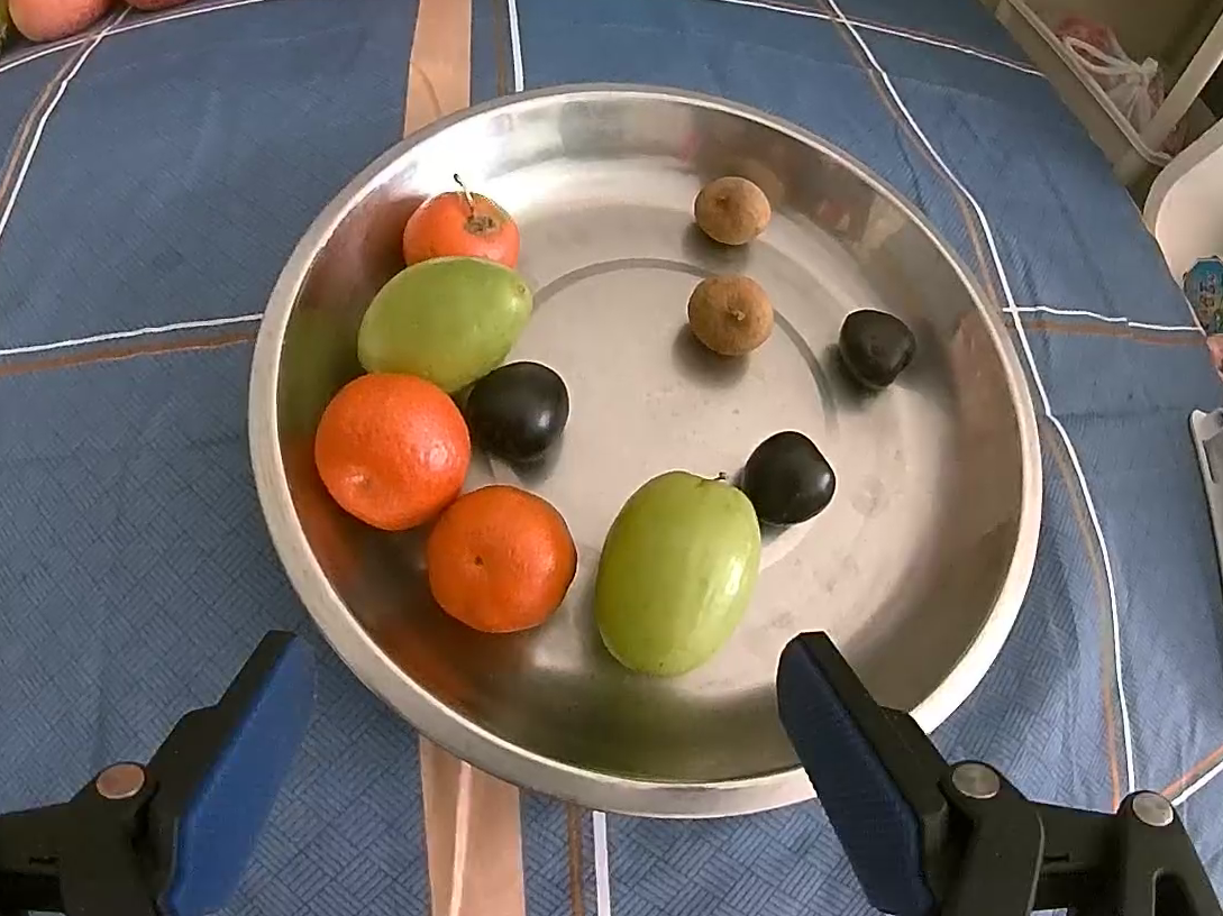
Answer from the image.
<question>I'm curious how wide the small brown kiwi-like fruit at column 728, row 311 is. In centimeters, please.</question>
<answer>2.6 centimeters</answer>
